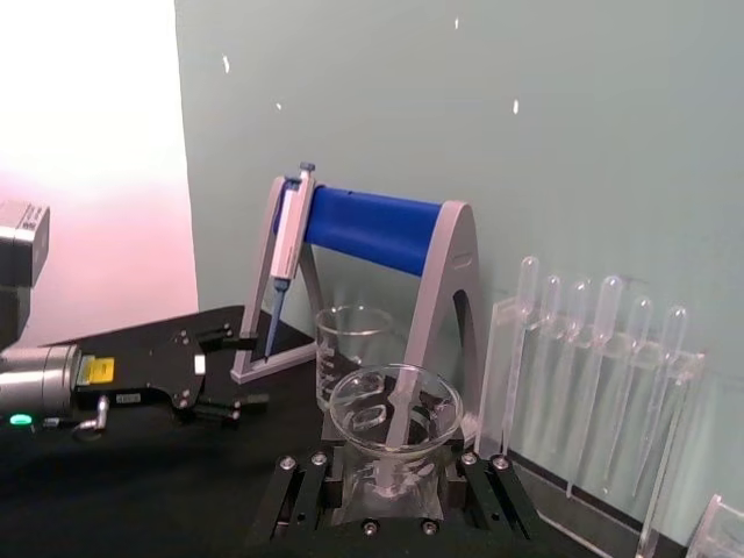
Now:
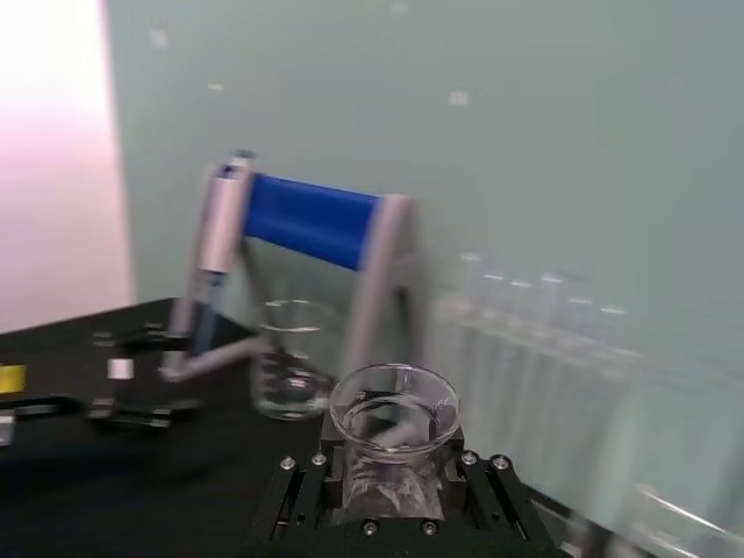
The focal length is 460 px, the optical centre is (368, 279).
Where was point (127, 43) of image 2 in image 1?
[198, 70]
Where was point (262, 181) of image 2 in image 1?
[322, 192]
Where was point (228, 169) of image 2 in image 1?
[291, 181]
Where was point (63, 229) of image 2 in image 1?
[141, 242]
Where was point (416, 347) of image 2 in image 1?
[472, 350]
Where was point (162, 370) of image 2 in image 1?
[231, 371]
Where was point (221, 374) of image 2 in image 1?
[285, 376]
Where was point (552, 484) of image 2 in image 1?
[617, 492]
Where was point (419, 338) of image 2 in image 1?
[477, 342]
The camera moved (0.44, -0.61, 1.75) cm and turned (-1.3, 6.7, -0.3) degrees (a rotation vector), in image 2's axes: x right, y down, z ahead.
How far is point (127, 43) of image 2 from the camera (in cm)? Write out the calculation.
Match in image 1: (198, 70)
Lens distortion: small
With the camera's turn undone = (198, 70) rotated by (1.3, -6.7, 0.3) degrees = (133, 45)
Parallax in x = 133 − 127 = 6 px, too small to triangulate
Depth by eye ≈ 84.1 cm
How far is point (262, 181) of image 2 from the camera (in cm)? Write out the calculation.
Match in image 1: (322, 192)
Lens distortion: small
With the camera's turn undone = (322, 192) rotated by (1.3, -6.7, 0.3) degrees = (267, 179)
Parallax in x = 267 − 262 = 5 px, too small to triangulate
Depth by eye ≈ 50.2 cm
